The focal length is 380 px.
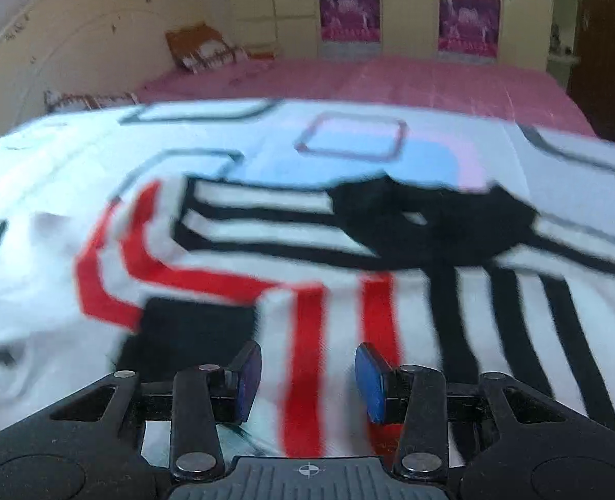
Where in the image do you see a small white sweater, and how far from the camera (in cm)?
(289, 264), 22.9 cm

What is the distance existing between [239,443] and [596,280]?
22.9 cm

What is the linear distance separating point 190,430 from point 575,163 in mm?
427

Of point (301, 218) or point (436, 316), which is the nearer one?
point (436, 316)

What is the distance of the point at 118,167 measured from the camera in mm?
380

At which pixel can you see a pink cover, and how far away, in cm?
[361, 78], 135.4 cm

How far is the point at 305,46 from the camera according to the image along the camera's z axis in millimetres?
2228

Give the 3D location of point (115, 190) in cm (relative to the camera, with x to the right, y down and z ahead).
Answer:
(-18.7, -6.0, 34.1)

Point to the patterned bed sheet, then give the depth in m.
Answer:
[361,145], 0.369 m

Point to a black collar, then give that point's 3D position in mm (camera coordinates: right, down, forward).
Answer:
[433, 217], at (87, -22, 255)

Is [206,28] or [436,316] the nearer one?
[436,316]

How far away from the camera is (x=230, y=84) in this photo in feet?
5.168

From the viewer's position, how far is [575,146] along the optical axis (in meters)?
0.366

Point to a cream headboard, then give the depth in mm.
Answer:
(68, 42), 1043 mm

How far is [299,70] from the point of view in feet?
5.562

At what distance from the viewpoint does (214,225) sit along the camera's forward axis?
0.876 feet

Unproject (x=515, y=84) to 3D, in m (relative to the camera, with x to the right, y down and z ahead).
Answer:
(0.866, -0.694, 1.325)

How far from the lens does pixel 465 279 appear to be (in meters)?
0.206

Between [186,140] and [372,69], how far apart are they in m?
1.314

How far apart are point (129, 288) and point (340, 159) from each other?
221mm

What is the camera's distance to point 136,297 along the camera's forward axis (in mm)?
211

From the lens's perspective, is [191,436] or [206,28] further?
[206,28]
